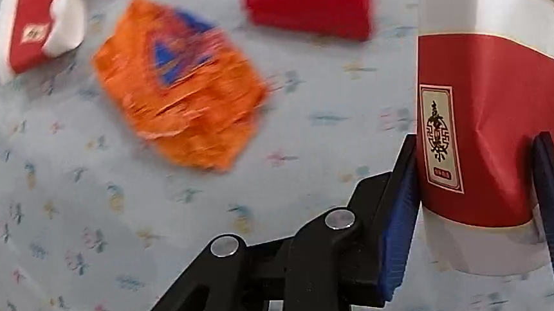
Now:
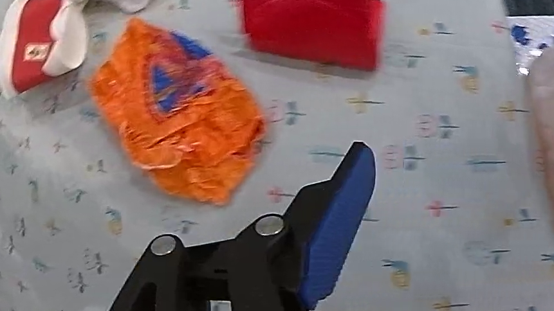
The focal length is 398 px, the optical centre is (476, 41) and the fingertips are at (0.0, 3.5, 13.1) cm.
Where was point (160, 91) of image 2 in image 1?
[163, 65]
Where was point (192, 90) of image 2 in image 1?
[195, 62]
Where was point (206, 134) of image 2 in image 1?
[210, 102]
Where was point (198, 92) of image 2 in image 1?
[202, 63]
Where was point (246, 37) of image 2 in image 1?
[247, 12]
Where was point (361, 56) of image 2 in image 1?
[355, 27]
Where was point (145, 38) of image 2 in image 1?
[147, 16]
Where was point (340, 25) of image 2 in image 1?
[335, 0]
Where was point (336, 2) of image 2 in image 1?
out of view
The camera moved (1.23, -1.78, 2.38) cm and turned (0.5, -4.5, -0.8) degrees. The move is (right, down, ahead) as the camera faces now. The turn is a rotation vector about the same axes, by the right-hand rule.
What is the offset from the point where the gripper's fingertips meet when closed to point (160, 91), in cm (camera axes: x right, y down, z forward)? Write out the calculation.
In image 1: (163, 65)
Lens distortion: too large to triangulate
Depth ≈ 19.7 cm
Right of the camera ≈ -20.6 cm
Down from the camera ≈ 3.3 cm
From the fingertips = (right, down, depth) - fingertips = (-20.6, 3.3, 19.7) - (0.0, 3.5, 13.1) = (-20.6, -0.2, 6.6) cm
Between the fingers? no
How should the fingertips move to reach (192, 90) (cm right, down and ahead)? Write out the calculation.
In image 1: (195, 62)
Lens distortion: too large to triangulate
Depth ≈ 19.3 cm
Right of the camera ≈ -17.1 cm
Down from the camera ≈ 3.0 cm
From the fingertips = (right, down, depth) - fingertips = (-17.1, 3.0, 19.3) - (0.0, 3.5, 13.1) = (-17.1, -0.5, 6.2) cm
Between the fingers? no
